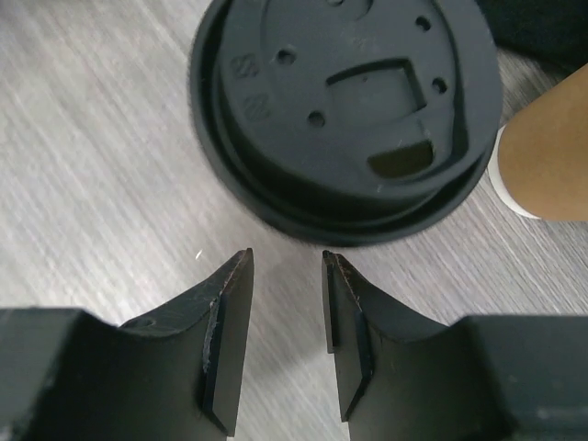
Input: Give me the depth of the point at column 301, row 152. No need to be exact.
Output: The camera is 3 inches from the point at column 301, row 152.
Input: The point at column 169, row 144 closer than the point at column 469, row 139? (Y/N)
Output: N
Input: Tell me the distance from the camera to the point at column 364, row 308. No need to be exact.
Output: Roughly 3 inches from the viewpoint.
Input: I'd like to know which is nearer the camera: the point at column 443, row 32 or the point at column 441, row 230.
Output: The point at column 443, row 32 sits closer.
